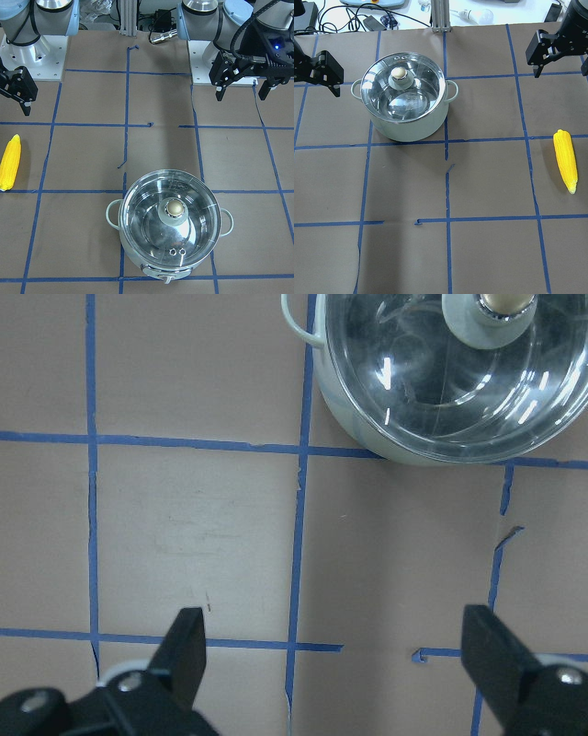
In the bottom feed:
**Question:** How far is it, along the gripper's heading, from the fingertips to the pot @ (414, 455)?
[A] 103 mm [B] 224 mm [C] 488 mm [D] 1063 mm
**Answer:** B

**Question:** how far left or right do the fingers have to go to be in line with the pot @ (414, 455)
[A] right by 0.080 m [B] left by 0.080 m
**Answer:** A

